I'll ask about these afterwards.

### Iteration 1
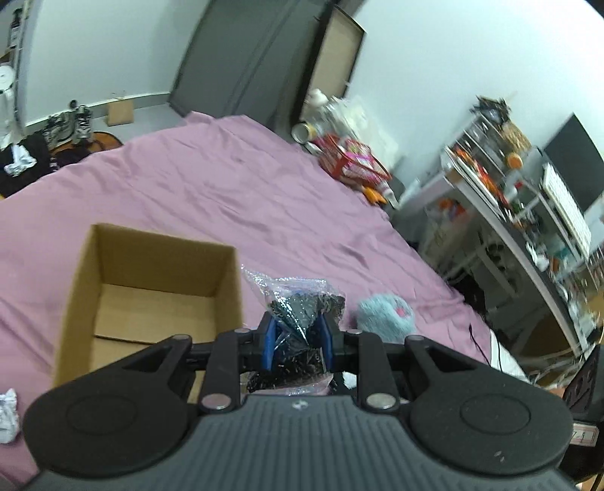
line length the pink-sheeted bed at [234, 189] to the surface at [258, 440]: 459 mm
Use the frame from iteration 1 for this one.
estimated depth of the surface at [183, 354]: 83 mm

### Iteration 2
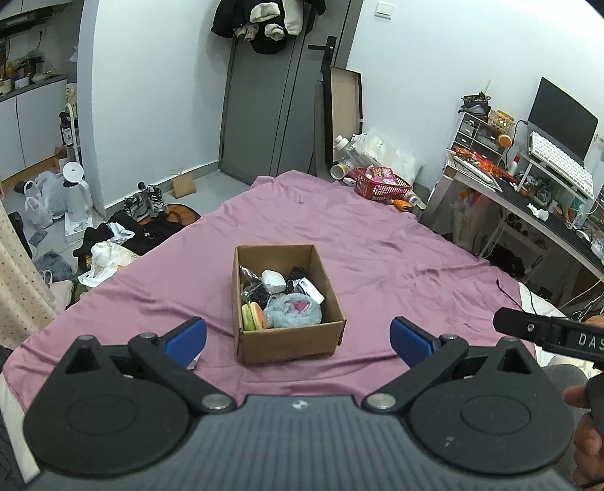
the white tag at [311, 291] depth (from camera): 464 mm
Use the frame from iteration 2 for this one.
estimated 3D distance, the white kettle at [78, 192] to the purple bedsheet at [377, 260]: 1375 mm
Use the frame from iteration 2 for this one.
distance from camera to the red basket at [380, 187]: 930 mm
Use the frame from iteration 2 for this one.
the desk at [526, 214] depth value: 660 mm
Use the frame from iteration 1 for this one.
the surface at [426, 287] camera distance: 577 mm
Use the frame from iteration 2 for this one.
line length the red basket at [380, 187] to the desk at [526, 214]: 515 mm
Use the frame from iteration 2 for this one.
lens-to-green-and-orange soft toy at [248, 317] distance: 390 mm
